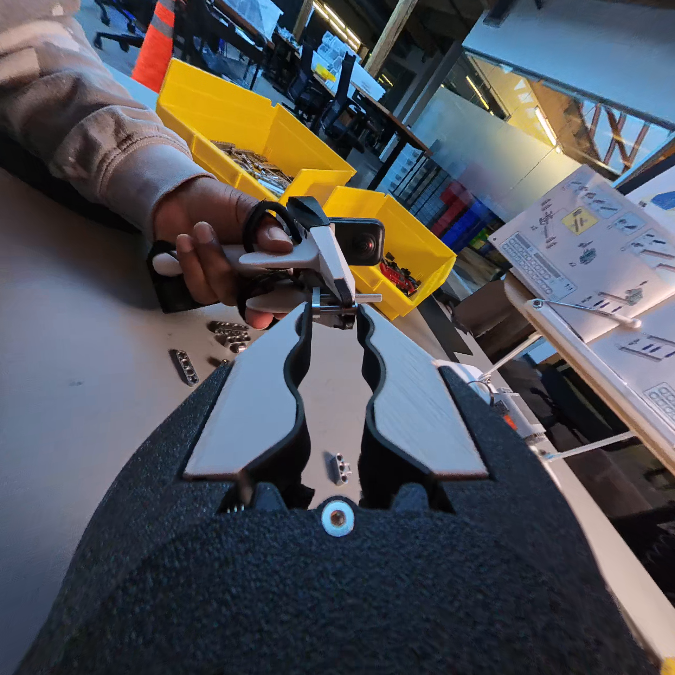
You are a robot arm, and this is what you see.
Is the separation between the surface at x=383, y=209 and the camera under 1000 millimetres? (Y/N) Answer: Y
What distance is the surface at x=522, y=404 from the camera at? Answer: 440 millimetres
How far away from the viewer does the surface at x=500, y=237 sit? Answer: 385 millimetres
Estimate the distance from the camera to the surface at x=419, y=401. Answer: 82 millimetres
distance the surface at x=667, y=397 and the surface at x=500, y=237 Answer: 246 millimetres
